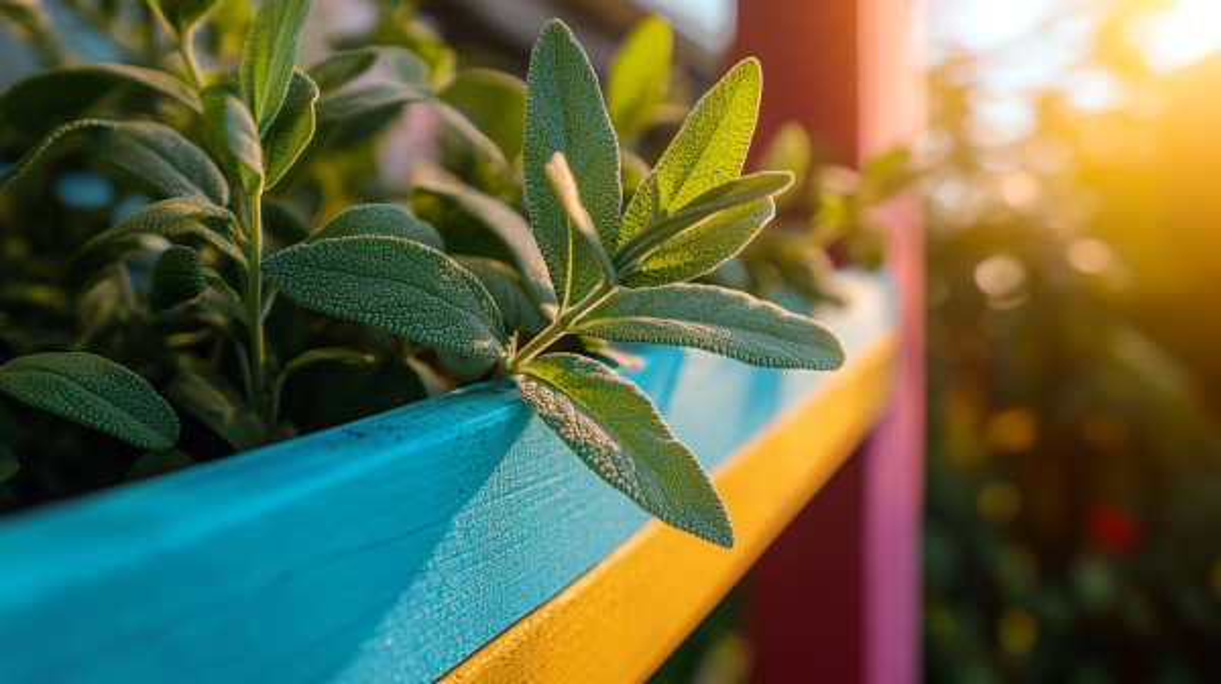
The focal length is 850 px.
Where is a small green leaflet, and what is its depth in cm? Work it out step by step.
Position in the image: (587, 157)
Edge pixels: (558, 21), (578, 300)
Size in pixels = √((578 - 558)² + (300 - 21)²) = 280 px
Physical size ≈ 5.9 cm
Distance = focal length × physical size / size in pixels = 850 × 5.9 / 280 = 17.9 cm
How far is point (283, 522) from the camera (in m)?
0.129
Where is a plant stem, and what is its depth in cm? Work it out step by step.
Position in the image: (257, 308)
Edge pixels: (255, 192), (265, 420)
Size in pixels = √((265 - 255)² + (420 - 192)²) = 228 px
Physical size ≈ 5.0 cm
Distance = focal length × physical size / size in pixels = 850 × 5.0 / 228 = 18.6 cm
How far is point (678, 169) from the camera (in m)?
0.192
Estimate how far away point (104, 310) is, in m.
0.223
